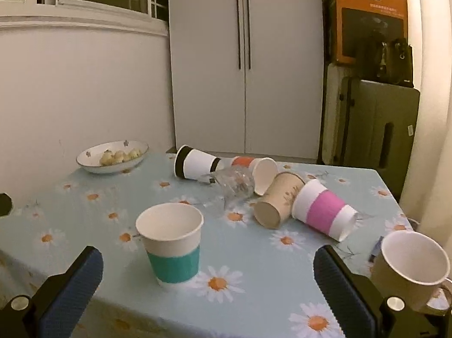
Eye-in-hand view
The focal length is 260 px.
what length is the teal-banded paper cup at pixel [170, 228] 99 millimeters
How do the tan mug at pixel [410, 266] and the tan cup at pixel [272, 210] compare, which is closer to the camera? The tan mug
